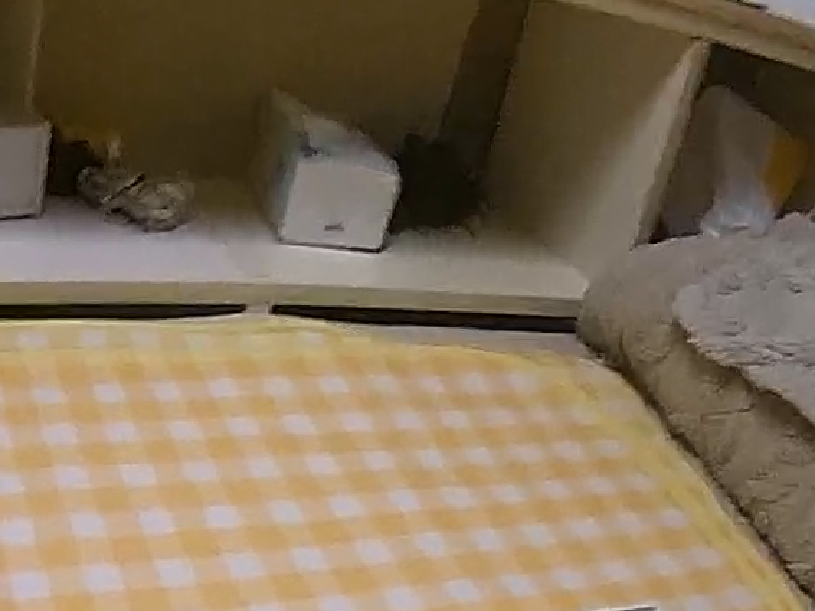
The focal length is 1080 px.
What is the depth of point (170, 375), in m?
0.694
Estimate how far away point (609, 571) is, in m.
0.640
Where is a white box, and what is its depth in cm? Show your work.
Pixel: (323, 177)
Opposite edges: (313, 245), (335, 122)
Span in the image = √((335 - 313)² + (245 - 122)²) = 125 px
Real span ≈ 10.4 cm
Depth = focal length · real span / span in the image = 1080 · 10.4 / 125 = 89.9 cm
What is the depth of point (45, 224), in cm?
80.0
